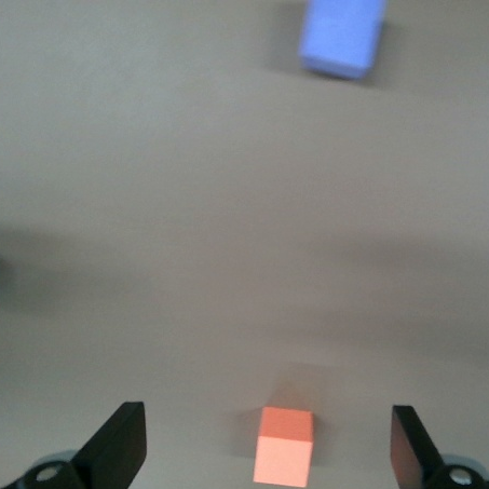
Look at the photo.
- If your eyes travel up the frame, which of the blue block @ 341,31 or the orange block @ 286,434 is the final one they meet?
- The blue block.
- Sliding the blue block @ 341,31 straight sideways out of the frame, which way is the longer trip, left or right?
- Left.
